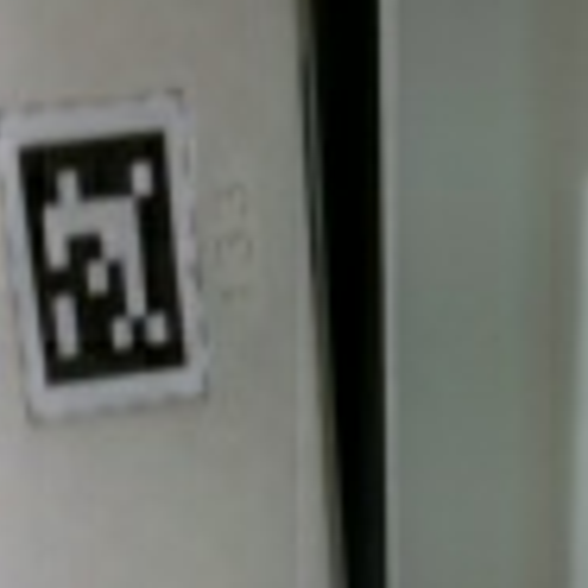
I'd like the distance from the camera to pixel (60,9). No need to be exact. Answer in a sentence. The range from the camera to pixel (60,9) is 14 cm.
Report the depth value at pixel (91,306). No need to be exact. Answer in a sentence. From the viewpoint of this photo, pixel (91,306) is 15 cm away.
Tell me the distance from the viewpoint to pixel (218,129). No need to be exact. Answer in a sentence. Pixel (218,129) lies at roughly 14 cm from the camera.
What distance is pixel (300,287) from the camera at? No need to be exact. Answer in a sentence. The camera is separated from pixel (300,287) by 14 cm.
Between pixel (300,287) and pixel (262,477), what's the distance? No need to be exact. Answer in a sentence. Going straight from pixel (300,287) to pixel (262,477) covers 2 cm.
